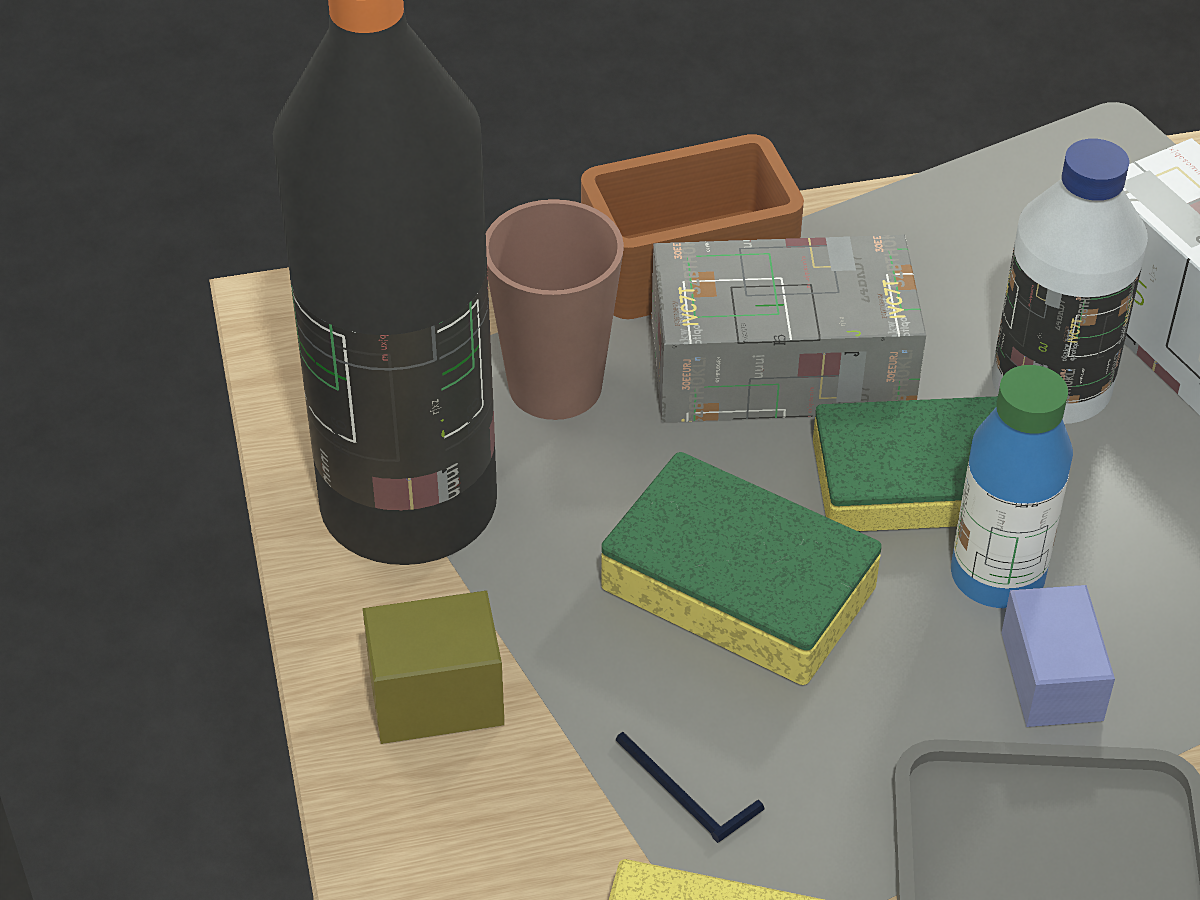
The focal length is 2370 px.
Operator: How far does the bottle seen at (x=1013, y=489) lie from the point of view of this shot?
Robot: approx. 1.064m
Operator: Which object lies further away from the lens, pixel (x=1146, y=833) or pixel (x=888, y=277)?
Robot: pixel (x=888, y=277)
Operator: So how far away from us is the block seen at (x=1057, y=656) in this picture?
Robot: approx. 1.062m
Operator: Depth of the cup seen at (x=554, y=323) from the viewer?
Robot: approx. 1.146m
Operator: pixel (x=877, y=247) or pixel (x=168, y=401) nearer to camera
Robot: pixel (x=877, y=247)
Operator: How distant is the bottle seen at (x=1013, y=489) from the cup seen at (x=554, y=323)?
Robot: approx. 0.237m
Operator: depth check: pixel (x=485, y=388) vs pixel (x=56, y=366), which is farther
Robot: pixel (x=56, y=366)
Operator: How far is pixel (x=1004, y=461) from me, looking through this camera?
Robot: approx. 1.059m
